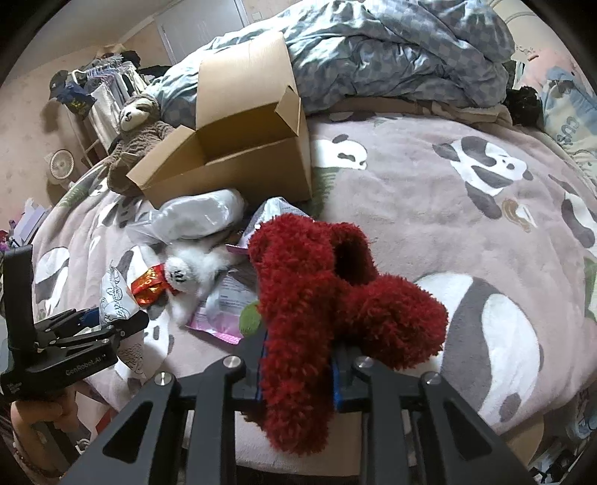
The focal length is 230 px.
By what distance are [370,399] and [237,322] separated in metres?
0.171

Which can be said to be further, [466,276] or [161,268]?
[161,268]

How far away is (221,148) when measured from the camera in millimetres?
449

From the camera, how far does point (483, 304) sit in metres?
0.175

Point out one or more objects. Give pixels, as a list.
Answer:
- crumpled blue checked duvet (392,52)

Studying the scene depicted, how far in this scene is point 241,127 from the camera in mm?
414

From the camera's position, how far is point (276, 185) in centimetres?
27.1

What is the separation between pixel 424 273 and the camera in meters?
0.213

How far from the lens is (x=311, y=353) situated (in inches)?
3.14

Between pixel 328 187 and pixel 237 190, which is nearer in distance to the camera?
pixel 237 190

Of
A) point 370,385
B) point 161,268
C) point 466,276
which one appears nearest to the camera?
point 370,385

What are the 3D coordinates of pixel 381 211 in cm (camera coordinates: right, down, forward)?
(10.5, -5.7, 26.5)

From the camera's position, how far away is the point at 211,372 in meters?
0.068

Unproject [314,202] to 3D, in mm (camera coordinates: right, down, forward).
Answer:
(24, -71, 289)

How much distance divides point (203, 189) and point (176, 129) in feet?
0.801

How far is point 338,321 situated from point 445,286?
0.579 feet

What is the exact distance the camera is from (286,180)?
0.265 meters

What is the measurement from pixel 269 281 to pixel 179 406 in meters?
0.061
